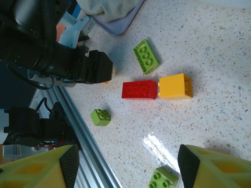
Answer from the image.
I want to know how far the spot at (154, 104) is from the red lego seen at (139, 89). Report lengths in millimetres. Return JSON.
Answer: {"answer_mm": 37}
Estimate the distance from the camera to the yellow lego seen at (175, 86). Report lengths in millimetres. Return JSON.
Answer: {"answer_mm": 218}
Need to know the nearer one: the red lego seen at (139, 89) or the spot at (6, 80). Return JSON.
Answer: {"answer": "red lego seen at (139, 89)"}
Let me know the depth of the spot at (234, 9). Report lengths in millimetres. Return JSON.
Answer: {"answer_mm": 212}
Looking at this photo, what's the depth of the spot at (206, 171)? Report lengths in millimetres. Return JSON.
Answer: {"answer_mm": 63}
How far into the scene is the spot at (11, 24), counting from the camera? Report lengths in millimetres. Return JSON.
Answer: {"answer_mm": 174}
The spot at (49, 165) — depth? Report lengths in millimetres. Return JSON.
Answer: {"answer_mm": 66}
